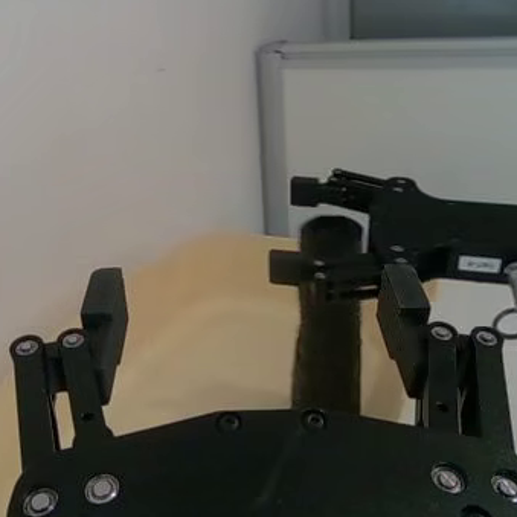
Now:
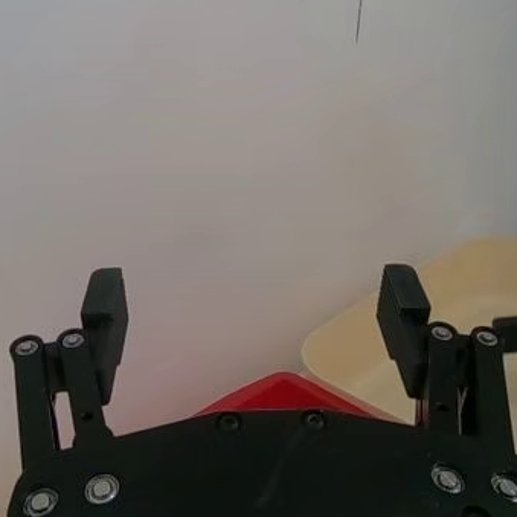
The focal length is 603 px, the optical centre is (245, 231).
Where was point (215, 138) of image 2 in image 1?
out of view
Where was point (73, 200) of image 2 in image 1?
out of view
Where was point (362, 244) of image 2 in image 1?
[43, 267]
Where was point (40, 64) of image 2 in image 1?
out of view
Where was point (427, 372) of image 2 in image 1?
on the gripper
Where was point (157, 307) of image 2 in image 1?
out of view
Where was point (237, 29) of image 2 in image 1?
out of view
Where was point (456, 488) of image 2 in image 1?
on the gripper
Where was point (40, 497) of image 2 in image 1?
on the gripper
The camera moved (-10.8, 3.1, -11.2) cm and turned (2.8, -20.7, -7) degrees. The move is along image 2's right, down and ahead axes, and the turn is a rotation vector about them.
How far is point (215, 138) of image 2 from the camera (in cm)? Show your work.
Same point in image 1: out of view, so can't triangulate
Depth ≈ 47.3 cm
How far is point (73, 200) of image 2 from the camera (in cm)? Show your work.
Same point in image 1: out of view, so can't triangulate
Depth ≈ 40.4 cm
